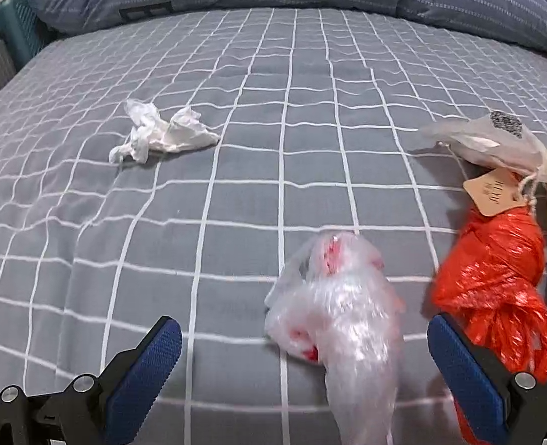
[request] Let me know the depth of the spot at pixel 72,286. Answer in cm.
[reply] About 16.4 cm.
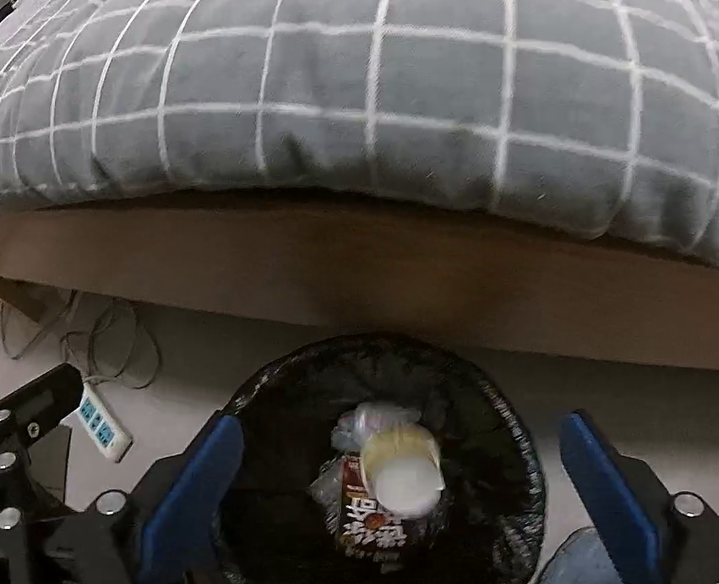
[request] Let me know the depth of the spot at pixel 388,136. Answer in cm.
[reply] About 14.7 cm.
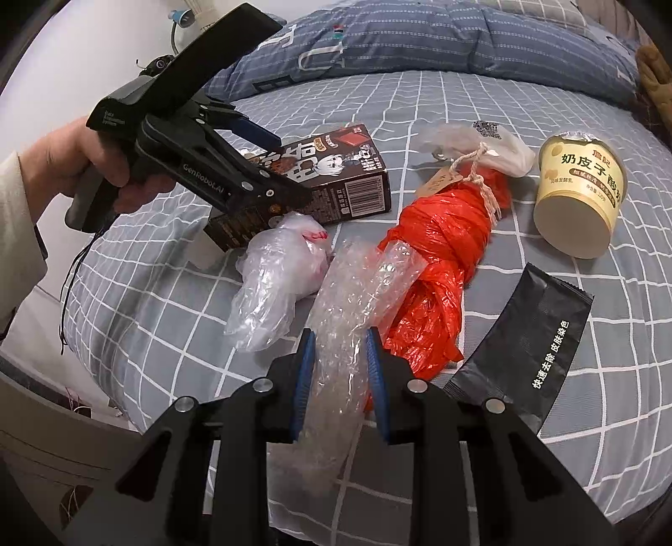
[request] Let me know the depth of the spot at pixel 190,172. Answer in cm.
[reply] About 11.2 cm.
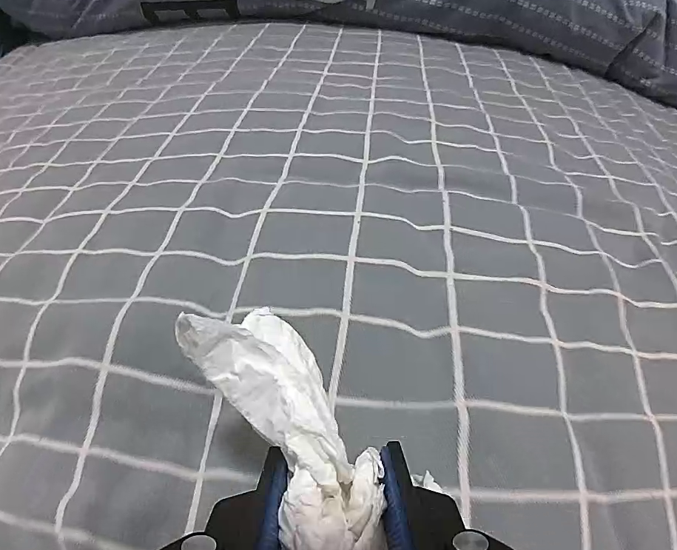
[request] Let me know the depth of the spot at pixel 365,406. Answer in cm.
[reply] About 16.4 cm.
